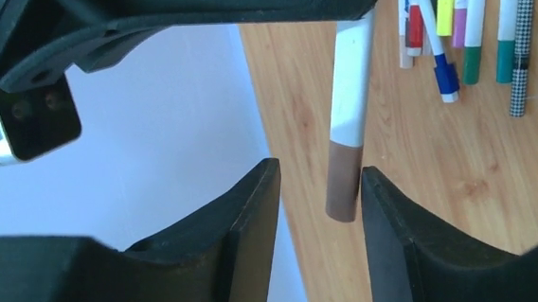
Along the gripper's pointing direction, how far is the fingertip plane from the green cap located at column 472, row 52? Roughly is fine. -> Roughly 16 centimeters ahead of the tips.
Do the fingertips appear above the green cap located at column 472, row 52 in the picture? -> No.
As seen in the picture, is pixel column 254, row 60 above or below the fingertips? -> Pixel column 254, row 60 appears above the fingertips in the picture.
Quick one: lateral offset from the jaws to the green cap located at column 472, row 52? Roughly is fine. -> Roughly 11 centimeters to the right.
